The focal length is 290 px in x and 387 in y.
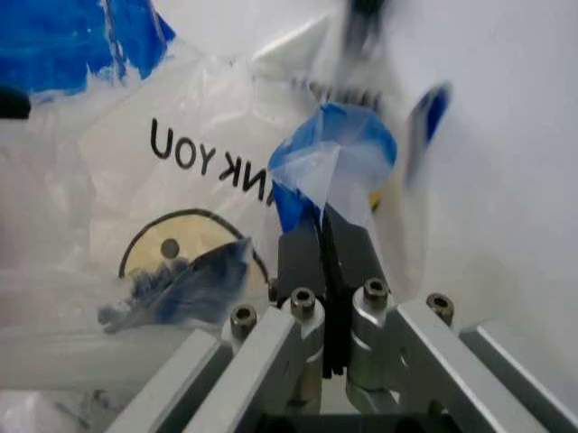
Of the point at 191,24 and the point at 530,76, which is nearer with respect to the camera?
the point at 530,76

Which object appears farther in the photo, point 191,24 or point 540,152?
point 191,24

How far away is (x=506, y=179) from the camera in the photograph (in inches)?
15.13

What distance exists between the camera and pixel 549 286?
0.401 metres

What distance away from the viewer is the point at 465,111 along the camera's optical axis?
1.247ft

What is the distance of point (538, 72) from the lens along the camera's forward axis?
339mm

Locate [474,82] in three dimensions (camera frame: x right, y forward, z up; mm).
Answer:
(240, 366, 129)

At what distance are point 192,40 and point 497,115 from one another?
46.6 centimetres

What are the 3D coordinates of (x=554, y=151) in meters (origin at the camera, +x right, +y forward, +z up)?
(0.331, 0.355, 0.062)

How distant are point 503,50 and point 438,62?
0.070 metres

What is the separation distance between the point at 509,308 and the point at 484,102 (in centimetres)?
23.3

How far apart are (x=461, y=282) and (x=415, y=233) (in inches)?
3.75

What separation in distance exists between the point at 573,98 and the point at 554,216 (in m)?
0.110

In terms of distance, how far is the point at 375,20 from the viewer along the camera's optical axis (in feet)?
1.226

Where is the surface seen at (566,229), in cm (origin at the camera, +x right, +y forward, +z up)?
(36.5, 37.4, -1.1)

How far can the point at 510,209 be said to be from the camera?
39.2 centimetres

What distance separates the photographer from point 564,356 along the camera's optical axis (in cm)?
42.4

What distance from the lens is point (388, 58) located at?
0.382 meters

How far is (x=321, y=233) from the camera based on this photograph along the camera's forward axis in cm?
13.0

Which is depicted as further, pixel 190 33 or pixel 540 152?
pixel 190 33

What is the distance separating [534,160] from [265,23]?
1.276 feet
